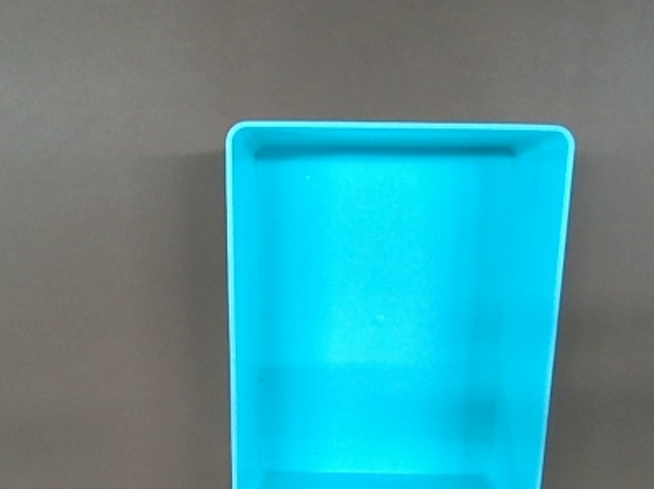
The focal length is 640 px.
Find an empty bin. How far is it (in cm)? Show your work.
Pixel: (397, 129)
Endpoints: (229, 332), (557, 332)
Size in the image = 557 - 229 = 328 px
Physical size ≈ 23.5 cm
Distance = focal length * physical size / size in the image = 640 * 23.5 / 328 = 45.9 cm
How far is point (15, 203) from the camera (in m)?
0.535
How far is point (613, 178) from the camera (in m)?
0.522
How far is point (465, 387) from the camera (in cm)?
55.8
